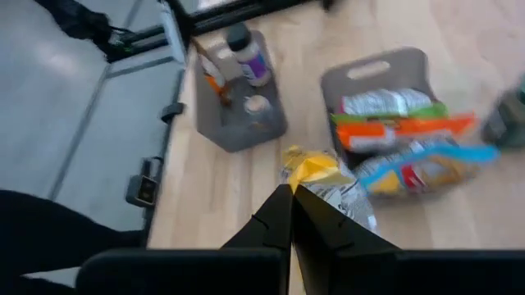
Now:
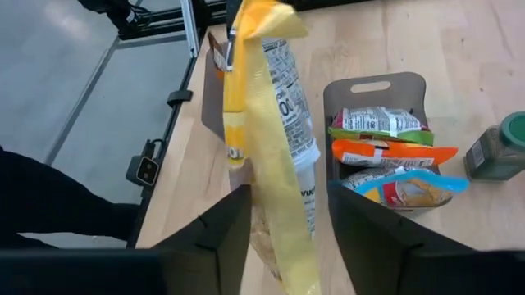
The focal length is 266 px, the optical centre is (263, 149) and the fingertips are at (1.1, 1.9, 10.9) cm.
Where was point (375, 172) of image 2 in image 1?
[389, 155]
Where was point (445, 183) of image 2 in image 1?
[471, 155]
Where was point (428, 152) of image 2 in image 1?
[444, 123]
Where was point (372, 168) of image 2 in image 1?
[384, 152]
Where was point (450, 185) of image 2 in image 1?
[477, 156]
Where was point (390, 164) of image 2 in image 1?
[404, 144]
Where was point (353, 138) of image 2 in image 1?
[360, 122]
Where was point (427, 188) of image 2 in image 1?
[450, 164]
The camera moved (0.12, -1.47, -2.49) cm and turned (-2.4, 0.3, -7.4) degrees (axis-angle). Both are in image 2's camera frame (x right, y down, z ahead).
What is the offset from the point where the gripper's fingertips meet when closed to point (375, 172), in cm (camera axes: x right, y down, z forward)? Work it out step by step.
Same point in image 1: (389, 155)
Lens distortion: small
Corrected for the turn = (389, 155) rotated by (2.4, -0.3, 7.4) degrees = (386, 160)
Parallax in y = 160 - 172 = -12 px
Pixels from centre = 160 - 149 = 11 px
Depth = (focal length * move down - pixels from centre * move ahead) / parallax = (266 * (-1.47) - 11 * (-2.49)) / (-12) = (-391.02 - (-27.39)) / (-12) = -363.63 / (-12) = 30.3 cm
Right of the camera = (x - centre x) * depth / focal length = (375 - 263) * 30.3 / 266 = 12.8 cm
Down from the camera = (y - centre y) * depth / focal length = (172 - 149) * 30.3 / 266 = 2.6 cm
Offset = (right, down, depth) - fingertips = (12.8, 2.6, 30.3) - (1.1, 1.9, 10.9) = (11.7, 0.7, 19.4) cm
If I closed now, would that point be between the fingertips? no
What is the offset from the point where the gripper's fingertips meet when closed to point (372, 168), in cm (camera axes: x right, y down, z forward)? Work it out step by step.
Same point in image 1: (384, 152)
Lens distortion: small
Corrected for the turn = (384, 152) rotated by (2.4, -0.3, 7.4) degrees = (382, 156)
Parallax in y = 156 - 168 = -12 px
Pixels from centre = 156 - 149 = 7 px
Depth = (focal length * move down - pixels from centre * move ahead) / parallax = (266 * (-1.47) - 7 * (-2.49)) / (-12) = (-391.02 - (-17.43)) / (-12) = -373.59 / (-12) = 31.1 cm
Right of the camera = (x - centre x) * depth / focal length = (372 - 263) * 31.1 / 266 = 12.7 cm
Down from the camera = (y - centre y) * depth / focal length = (168 - 149) * 31.1 / 266 = 2.2 cm
Offset = (right, down, depth) - fingertips = (12.7, 2.2, 31.1) - (1.1, 1.9, 10.9) = (11.6, 0.3, 20.2) cm
If I closed now, would that point be between the fingertips? no
